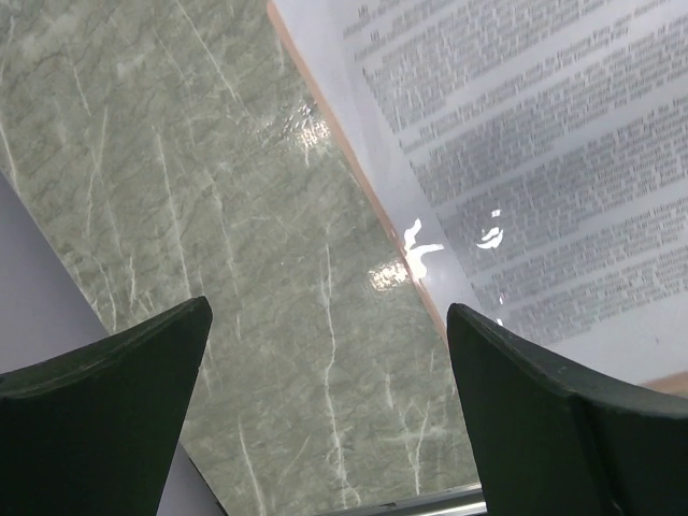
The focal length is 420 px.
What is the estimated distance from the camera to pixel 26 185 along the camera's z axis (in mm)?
307

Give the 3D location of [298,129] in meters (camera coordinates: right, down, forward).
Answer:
(-0.026, -0.078, 0.249)

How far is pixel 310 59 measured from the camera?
0.772ft

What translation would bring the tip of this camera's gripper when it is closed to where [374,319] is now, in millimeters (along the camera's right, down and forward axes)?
(27, 21, 128)

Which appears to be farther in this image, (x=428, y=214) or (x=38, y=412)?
(x=428, y=214)

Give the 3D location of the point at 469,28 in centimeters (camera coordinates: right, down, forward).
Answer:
(6.5, -11.9, 21.3)

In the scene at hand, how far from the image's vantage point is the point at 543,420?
0.255 ft

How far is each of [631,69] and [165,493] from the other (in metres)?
0.45

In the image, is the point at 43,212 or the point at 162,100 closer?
the point at 162,100

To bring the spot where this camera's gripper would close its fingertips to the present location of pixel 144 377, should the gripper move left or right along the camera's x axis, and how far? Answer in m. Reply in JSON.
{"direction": "left", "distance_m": 0.043}

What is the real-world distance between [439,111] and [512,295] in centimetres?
11.5

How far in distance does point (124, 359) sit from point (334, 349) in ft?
0.68

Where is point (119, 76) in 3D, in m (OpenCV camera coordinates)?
(-0.142, -0.117, 0.265)

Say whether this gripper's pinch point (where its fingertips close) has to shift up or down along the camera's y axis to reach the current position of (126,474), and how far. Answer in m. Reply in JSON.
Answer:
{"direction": "down", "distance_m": 0.031}

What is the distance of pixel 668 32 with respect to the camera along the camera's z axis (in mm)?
195

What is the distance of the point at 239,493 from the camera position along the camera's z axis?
35.8cm

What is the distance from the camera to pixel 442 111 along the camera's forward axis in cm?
22.8

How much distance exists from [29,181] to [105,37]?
12.4cm

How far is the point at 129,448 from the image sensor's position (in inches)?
3.78

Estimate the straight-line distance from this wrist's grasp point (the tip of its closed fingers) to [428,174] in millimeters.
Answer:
125

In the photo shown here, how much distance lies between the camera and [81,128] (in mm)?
282

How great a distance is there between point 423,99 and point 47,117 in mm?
253

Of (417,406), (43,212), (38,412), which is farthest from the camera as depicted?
(43,212)

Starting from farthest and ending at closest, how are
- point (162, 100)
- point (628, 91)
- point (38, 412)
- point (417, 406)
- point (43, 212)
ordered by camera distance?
point (43, 212), point (417, 406), point (162, 100), point (628, 91), point (38, 412)

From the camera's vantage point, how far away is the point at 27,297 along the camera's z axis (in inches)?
12.63

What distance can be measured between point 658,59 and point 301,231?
8.10 inches

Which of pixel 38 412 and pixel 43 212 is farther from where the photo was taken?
pixel 43 212
